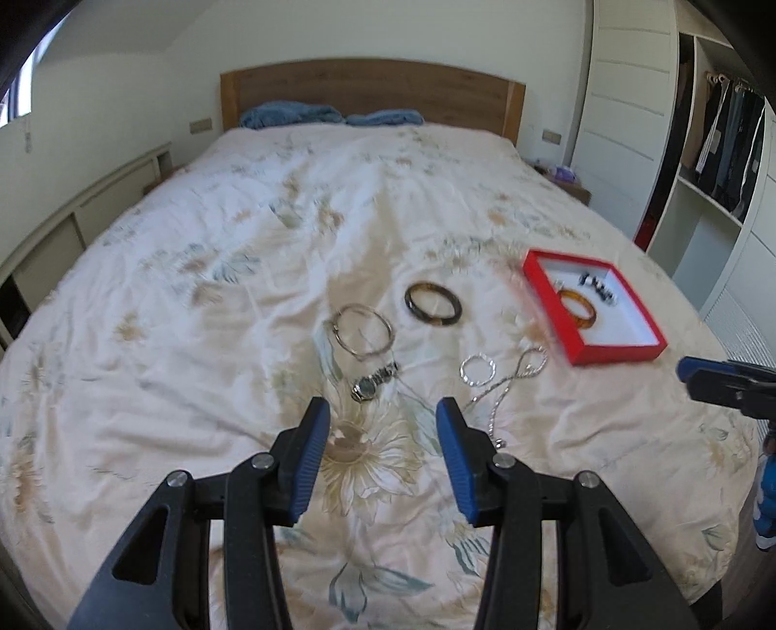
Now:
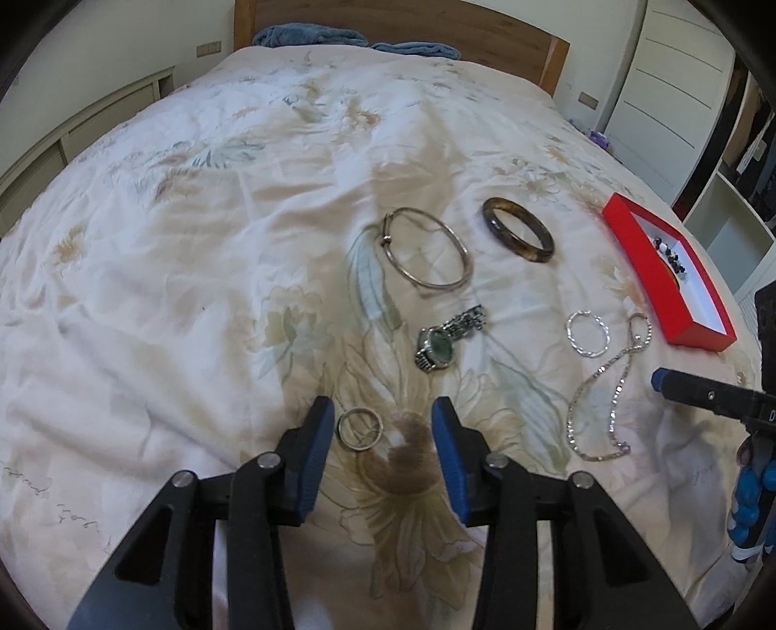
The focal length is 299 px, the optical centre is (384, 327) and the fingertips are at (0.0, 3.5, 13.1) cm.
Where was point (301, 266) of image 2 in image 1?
[288, 349]
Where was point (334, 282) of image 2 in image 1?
[306, 356]
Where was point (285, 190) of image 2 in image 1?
[277, 298]
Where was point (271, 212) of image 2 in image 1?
[269, 316]
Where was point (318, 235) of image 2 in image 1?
[297, 330]
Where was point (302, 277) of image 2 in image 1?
[288, 355]
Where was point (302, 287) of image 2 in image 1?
[288, 360]
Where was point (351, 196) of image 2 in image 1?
[316, 302]
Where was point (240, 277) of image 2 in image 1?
[256, 356]
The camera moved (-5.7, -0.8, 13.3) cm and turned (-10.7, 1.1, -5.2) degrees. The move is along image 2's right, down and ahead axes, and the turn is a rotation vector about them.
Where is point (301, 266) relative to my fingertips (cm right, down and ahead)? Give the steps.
Match in image 1: (288, 349)
Lens distortion: too large to triangulate
Depth ≈ 14.8 cm
Right of the camera ≈ -4.3 cm
Down from the camera ≈ -3.1 cm
Offset = (right, down, depth) − fingertips = (-4.3, -3.1, 14.8) − (0.0, 3.5, 13.1) = (-4.3, -6.6, 1.7) cm
Would the fingertips close on that exact spot? no
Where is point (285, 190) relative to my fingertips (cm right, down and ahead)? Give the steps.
Match in image 1: (277, 298)
Lens distortion: too large to triangulate
Depth ≈ 19.3 cm
Right of the camera ≈ -7.2 cm
Down from the camera ≈ -10.0 cm
Offset = (right, down, depth) − fingertips = (-7.2, -10.0, 19.3) − (0.0, 3.5, 13.1) = (-7.2, -13.5, 6.2) cm
Would the fingertips close on that exact spot? no
